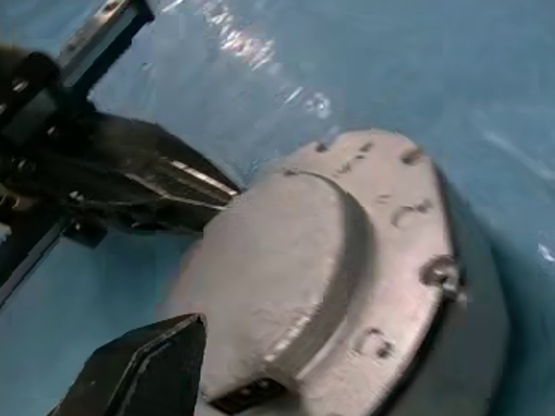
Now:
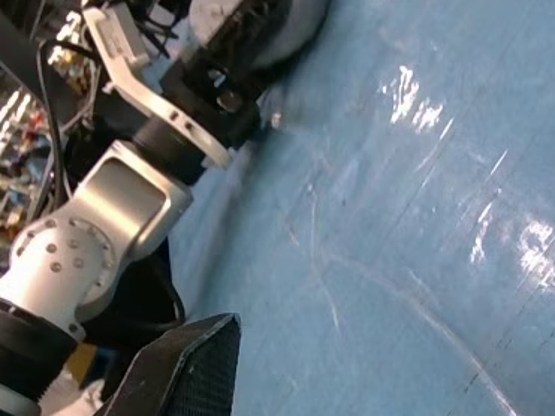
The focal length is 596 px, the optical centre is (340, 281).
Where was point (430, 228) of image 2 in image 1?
[262, 120]
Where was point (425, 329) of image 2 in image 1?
hidden
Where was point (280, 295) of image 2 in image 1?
hidden
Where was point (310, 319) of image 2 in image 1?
hidden
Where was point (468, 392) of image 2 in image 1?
hidden
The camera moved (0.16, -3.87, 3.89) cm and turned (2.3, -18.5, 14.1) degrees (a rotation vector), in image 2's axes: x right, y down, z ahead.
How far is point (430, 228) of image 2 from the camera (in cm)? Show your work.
Match in image 1: (262, 120)
Lens distortion: small
Without the rotation = (262, 120) rotated by (-2.3, 18.5, -14.1) degrees = (420, 145)
Disparity in y = 145 - 228 = -83 px
Pixels from centre = 145 - 281 = -136 px
Depth = (focal length * move down - pixels from centre * move ahead) / disparity = (596 * (-3.87) - (-136) * 3.89) / (-83) = (-2306.52 - (-529.04)) / (-83) = -1777.48 / (-83) = 21.4 cm
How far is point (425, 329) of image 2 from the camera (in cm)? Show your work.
Match in image 1: hidden, so can't triangulate
Estimated depth ≈ 19.5 cm
